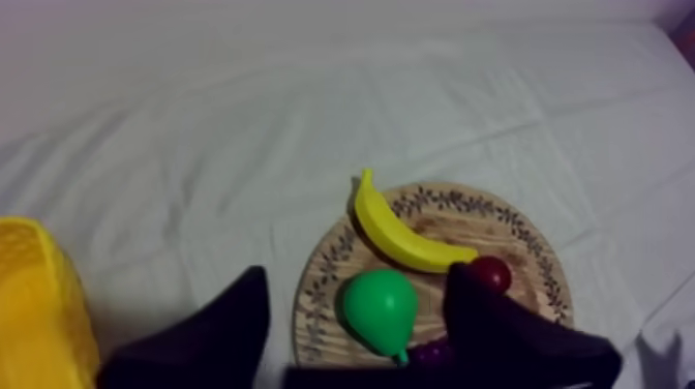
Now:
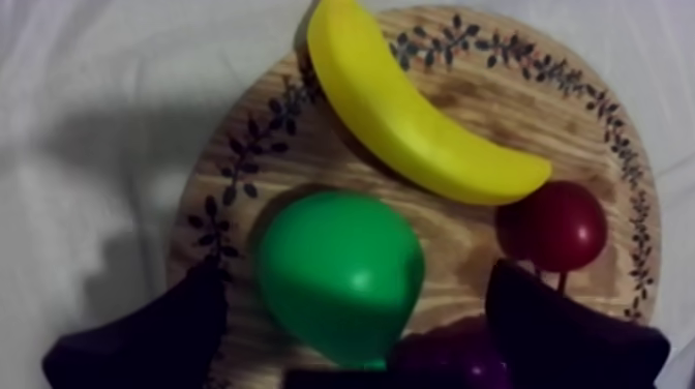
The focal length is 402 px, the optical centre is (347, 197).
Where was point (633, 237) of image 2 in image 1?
[544, 283]
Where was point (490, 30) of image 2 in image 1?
[438, 191]
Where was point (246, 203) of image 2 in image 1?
[332, 283]
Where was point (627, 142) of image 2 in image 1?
[528, 232]
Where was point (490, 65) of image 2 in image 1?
[440, 209]
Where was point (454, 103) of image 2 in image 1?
[424, 230]
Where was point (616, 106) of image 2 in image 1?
[517, 214]
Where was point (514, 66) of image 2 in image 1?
[452, 207]
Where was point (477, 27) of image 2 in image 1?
[431, 191]
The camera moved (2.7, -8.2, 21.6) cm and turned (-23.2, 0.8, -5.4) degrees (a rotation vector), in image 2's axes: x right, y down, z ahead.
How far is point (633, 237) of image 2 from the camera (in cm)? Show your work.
Match in image 1: (544, 283)
Lens distortion: too large to triangulate
Depth: about 22.8 cm
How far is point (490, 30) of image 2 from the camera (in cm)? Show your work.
Match in image 1: (438, 191)
Lens distortion: too large to triangulate
Depth: about 20.2 cm
